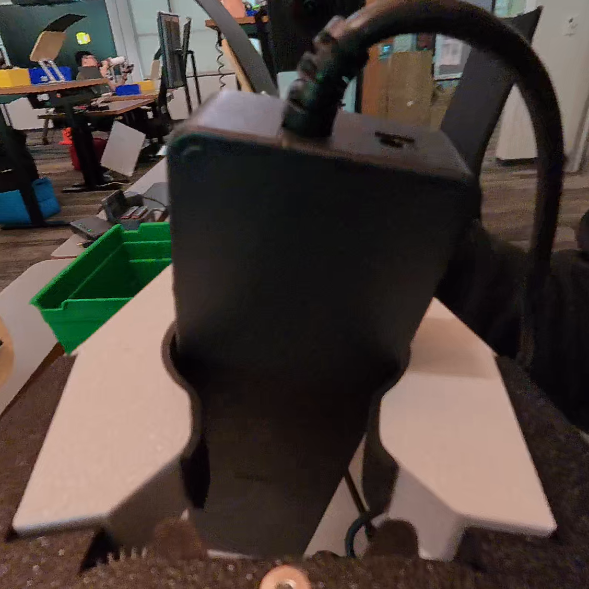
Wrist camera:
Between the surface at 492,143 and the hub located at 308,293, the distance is 5.43 m.
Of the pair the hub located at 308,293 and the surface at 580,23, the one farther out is the surface at 580,23.
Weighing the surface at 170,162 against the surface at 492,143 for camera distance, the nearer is the surface at 170,162.
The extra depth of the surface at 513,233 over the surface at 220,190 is 2.52 m.
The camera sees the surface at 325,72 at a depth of 0.06 m.
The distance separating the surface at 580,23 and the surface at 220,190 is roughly 4.58 m.
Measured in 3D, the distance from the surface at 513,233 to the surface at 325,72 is 2.87 m.
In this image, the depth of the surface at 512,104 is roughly 3.75 m.
